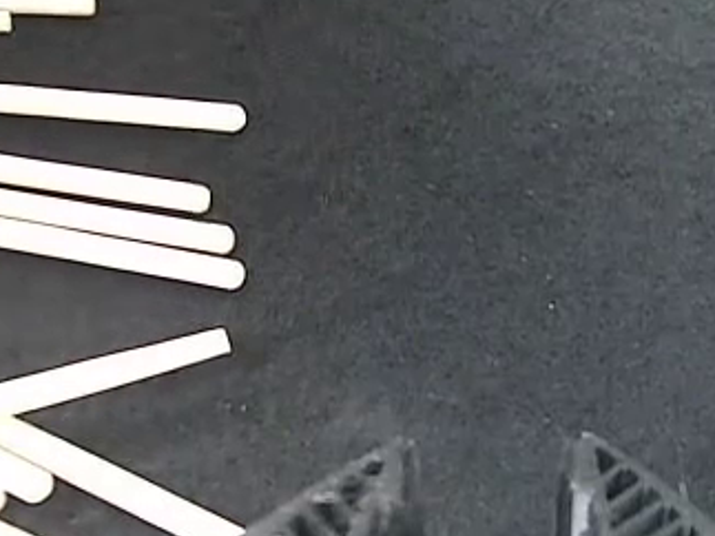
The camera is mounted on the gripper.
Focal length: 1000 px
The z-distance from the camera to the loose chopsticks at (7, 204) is 22 centimeters.
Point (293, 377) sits 20 centimeters from the camera.
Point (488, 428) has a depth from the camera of 20 centimeters.
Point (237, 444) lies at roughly 20 centimeters from the camera.
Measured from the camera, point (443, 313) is 21 centimeters away.
